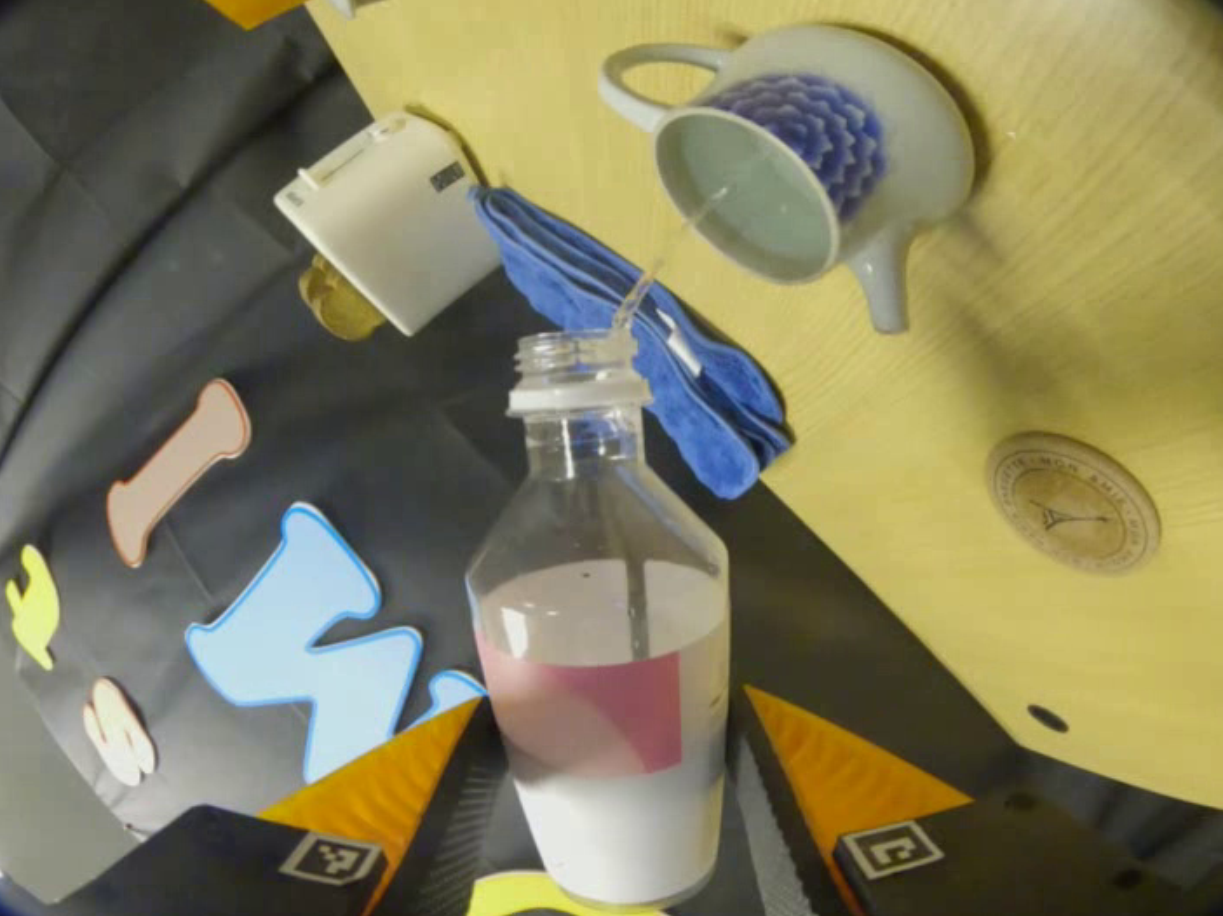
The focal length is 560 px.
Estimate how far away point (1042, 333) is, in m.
0.145
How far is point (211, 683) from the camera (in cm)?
52.2
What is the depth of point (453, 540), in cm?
53.3
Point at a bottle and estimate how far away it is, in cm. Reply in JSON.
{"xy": [600, 643], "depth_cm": 10.1}
